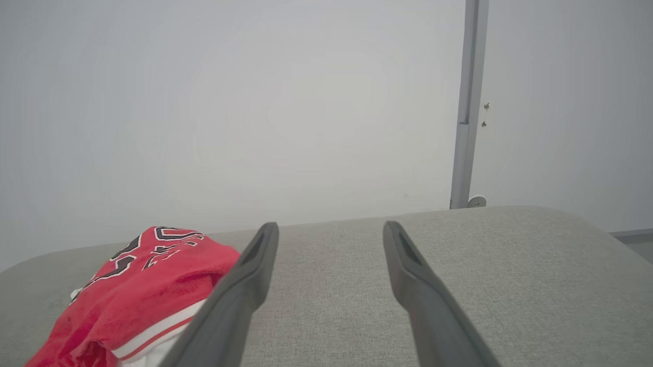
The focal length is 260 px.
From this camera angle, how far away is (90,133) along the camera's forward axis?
534mm

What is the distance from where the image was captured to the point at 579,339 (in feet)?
0.694

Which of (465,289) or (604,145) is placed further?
(604,145)

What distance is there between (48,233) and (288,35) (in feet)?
2.577

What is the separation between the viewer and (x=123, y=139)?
1.767 feet

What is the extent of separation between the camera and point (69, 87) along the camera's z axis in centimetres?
49.8

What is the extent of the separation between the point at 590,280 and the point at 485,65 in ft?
1.434

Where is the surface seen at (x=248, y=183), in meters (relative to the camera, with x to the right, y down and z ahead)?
(-0.172, 0.000, 0.574)

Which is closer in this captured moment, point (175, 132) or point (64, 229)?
point (175, 132)

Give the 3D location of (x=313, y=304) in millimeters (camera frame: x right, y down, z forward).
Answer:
(-14, 131, 278)

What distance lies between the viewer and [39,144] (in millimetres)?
543

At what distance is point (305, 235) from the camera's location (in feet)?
1.350

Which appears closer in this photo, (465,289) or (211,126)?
(465,289)

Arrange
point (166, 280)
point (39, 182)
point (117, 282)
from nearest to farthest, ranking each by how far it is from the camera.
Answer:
1. point (166, 280)
2. point (117, 282)
3. point (39, 182)

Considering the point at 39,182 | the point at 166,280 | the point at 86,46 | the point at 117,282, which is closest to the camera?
the point at 166,280

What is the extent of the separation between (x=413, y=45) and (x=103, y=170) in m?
0.704

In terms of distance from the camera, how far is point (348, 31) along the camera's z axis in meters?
0.463

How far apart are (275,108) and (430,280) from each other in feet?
1.621

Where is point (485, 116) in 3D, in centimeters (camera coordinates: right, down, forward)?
(35.2, -14.9, 56.8)

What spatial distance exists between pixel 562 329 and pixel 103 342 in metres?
0.382

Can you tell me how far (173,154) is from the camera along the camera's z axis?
1.805 feet

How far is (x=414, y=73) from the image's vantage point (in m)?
0.487

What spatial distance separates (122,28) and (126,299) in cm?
51.1
